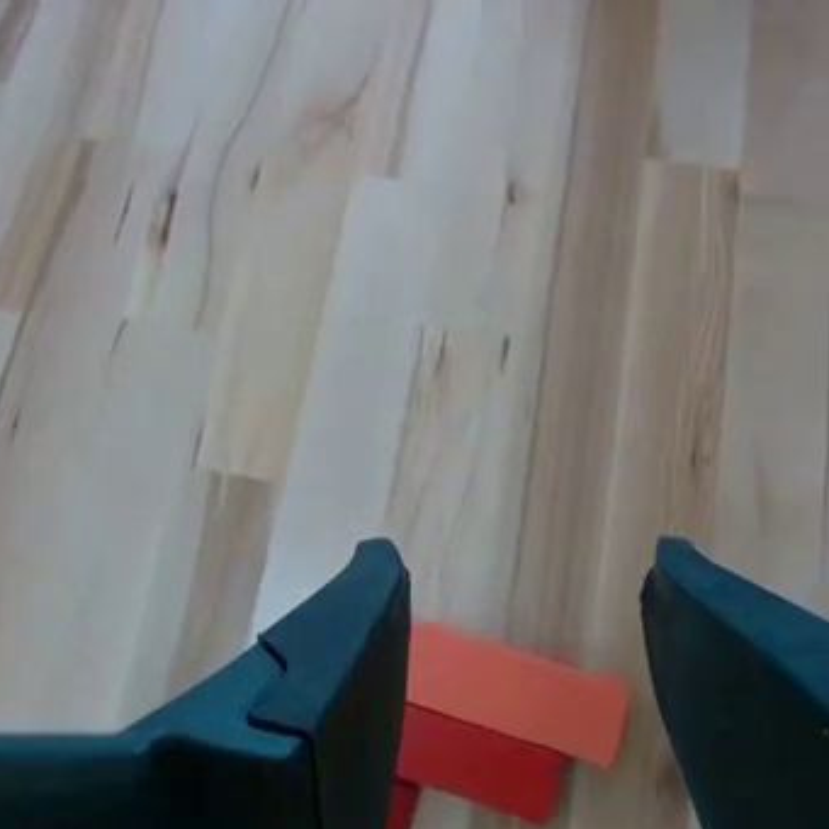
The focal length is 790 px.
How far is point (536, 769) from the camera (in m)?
0.276
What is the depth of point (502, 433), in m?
0.326
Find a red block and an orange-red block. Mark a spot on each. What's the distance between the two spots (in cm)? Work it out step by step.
Red block: pixel (467, 762), depth: about 27.7 cm
Orange-red block: pixel (548, 703), depth: about 28.2 cm
Difference in the image plane: about 3.5 cm
Depth difference = 28.2 - 27.7 = 0.5 cm
Straight-line distance = sqrt(difference in the image plane^2 + depth difference^2) = sqrt(3.5^2 + 0.5^2) = 3.5 cm
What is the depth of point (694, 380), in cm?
33.1
